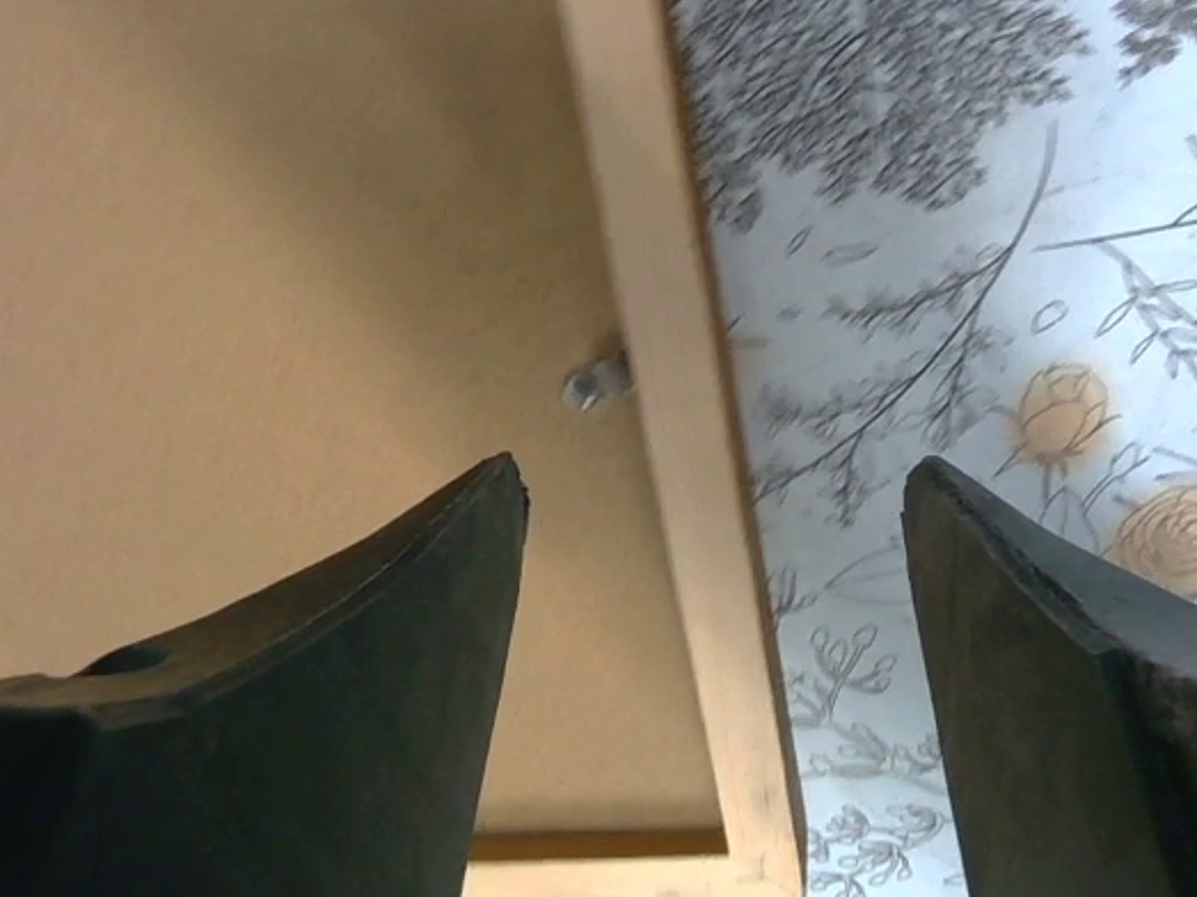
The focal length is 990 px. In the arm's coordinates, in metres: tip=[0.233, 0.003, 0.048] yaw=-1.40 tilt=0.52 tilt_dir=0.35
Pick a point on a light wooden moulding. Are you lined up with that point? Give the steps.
Light wooden moulding: pixel (655, 209)
Going straight down, the gripper lands at: (735, 380)
Offset right in the image: about -0.013 m
Offset up in the image: about 0.035 m
Image right, in the arm's axes = (cos(yaw), sin(yaw)) = (cos(-1.40), sin(-1.40)) = (0.170, -0.985)
Image up, in the arm's axes = (-sin(yaw), cos(yaw)) = (0.985, 0.170)
Move = offset right * image right + offset up * image up = -0.013 * (0.170, -0.985) + 0.035 * (0.985, 0.170) = (0.032, 0.019) m
Goal = tip + move = (0.233, 0.003) + (0.032, 0.019) = (0.265, 0.022) m
Length of the move = sqrt(0.032^2 + 0.019^2) = 0.037 m
Lined up (within 0.02 m)? 0.037 >= 0.02, so no
